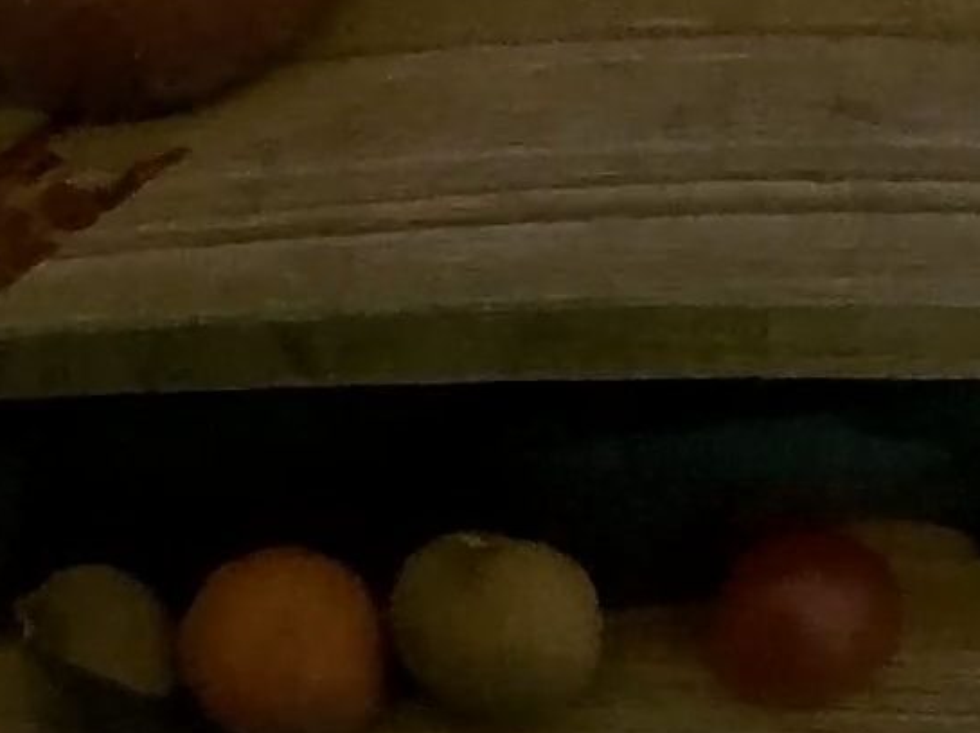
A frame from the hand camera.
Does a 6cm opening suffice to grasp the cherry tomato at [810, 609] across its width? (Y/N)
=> Y
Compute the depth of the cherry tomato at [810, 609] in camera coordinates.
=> 18cm
